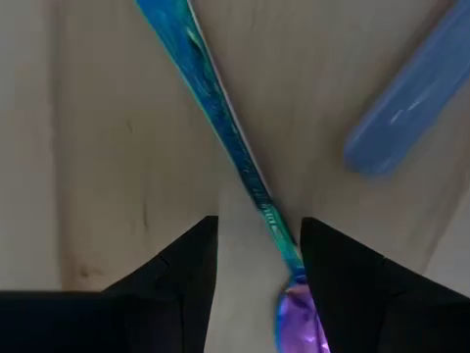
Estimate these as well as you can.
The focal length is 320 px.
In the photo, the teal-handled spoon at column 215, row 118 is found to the left of the gripper.
